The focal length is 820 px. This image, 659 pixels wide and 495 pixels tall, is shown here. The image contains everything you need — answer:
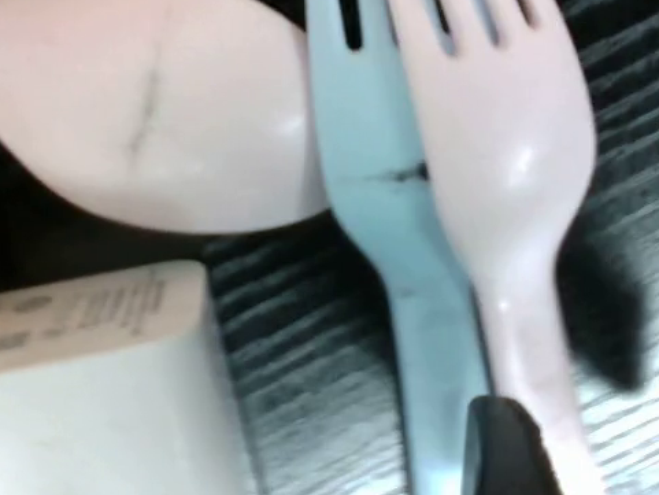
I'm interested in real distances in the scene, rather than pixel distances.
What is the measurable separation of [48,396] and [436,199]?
54 mm

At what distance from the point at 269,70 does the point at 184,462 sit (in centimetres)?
5.0

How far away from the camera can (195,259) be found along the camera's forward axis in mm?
123

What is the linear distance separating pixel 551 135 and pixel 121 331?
5.9 cm

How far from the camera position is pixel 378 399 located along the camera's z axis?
0.134 meters

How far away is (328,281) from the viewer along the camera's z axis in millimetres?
126

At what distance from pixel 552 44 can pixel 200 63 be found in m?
0.044

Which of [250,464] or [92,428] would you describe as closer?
[92,428]

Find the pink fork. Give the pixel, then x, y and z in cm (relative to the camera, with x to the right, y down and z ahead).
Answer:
(493,117), at (2.1, -1.6, 10.4)

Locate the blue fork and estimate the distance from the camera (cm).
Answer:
(387, 185), 10.9 cm

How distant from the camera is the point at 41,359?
97 millimetres

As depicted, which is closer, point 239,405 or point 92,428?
point 92,428

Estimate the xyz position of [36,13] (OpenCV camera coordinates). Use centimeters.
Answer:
(-3.6, -2.9, 10.2)

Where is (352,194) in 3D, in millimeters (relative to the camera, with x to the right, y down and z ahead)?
(3, -7, 110)

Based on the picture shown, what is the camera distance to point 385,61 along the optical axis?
0.104m

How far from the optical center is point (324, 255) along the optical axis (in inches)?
4.89

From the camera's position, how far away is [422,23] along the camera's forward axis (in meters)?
0.103

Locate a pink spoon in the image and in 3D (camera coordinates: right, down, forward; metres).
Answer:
[139, 91], at (-0.024, -0.019, 0.103)

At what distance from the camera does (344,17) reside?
0.106 meters
